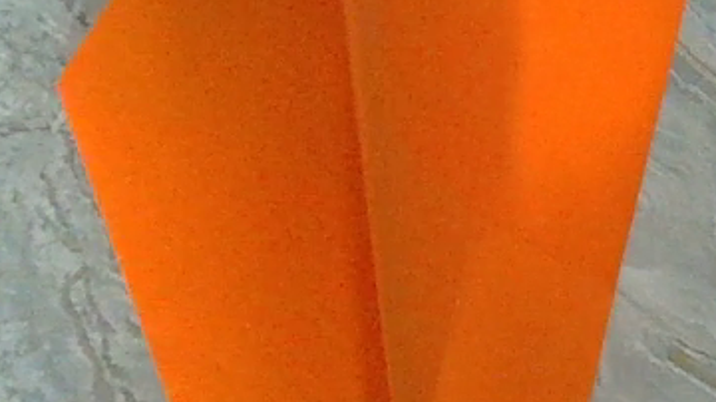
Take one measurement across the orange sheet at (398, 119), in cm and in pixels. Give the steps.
Physical size ≈ 9.8 cm
Edges: (86, 44), (639, 177)
Size in the image = √((639 − 86)² + (177 − 44)²) = 569 px
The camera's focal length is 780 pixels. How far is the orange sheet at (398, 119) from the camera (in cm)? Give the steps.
Depth = focal length × physical size ÷ size in the image = 780 × 9.8 ÷ 569 = 13.4 cm
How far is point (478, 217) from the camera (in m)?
0.127
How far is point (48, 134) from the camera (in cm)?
12.4
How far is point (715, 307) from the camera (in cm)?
13.0
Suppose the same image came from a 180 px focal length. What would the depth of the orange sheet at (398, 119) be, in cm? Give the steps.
Depth = focal length × physical size ÷ size in the image = 180 × 9.8 ÷ 569 = 3.1 cm
